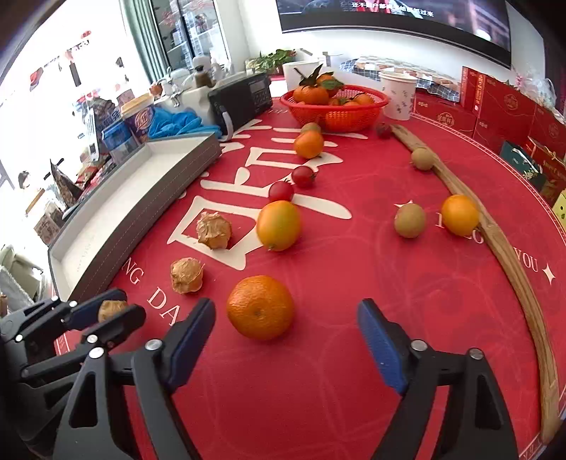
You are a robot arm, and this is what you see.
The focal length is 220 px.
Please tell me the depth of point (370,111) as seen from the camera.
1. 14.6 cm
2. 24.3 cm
2.
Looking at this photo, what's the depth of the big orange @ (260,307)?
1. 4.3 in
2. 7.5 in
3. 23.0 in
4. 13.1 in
1.
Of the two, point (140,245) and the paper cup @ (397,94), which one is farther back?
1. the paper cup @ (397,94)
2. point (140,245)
1.
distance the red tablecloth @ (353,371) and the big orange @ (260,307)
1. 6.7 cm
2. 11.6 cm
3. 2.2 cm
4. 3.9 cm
1.
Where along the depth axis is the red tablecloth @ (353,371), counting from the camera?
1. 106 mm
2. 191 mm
1.
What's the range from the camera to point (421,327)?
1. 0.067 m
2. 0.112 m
2.
